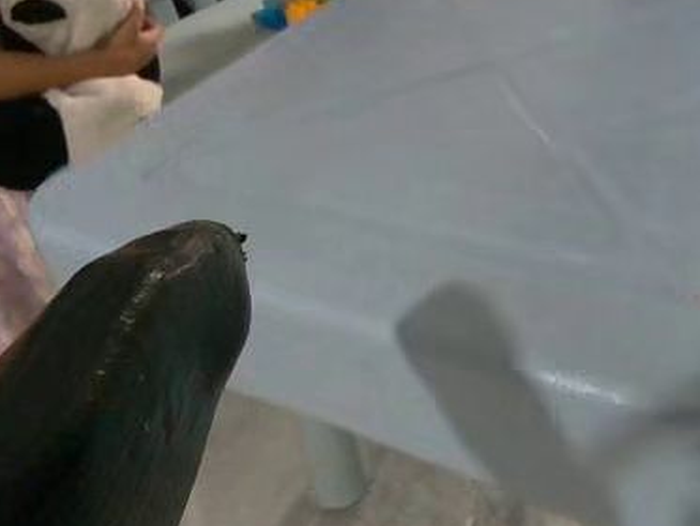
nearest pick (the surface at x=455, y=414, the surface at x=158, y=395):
The surface at x=158, y=395
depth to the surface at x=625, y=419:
13.7 centimetres
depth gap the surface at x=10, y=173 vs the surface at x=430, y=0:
49.9 centimetres
